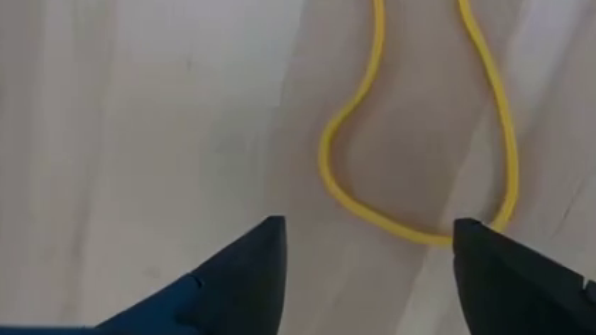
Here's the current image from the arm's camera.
Prompt: please estimate depth for the spot at pixel (178, 249)
A) 27.5 centimeters B) 13.2 centimeters C) 19.0 centimeters D) 9.1 centimeters
Response: B

Prompt: please estimate depth for the spot at pixel (399, 48)
A) 10.6 centimeters B) 21.3 centimeters C) 5.3 centimeters
Response: A

Prompt: please estimate depth for the spot at pixel (493, 270)
A) 8.4 centimeters B) 16.7 centimeters C) 33.1 centimeters D) 4.2 centimeters
Response: A

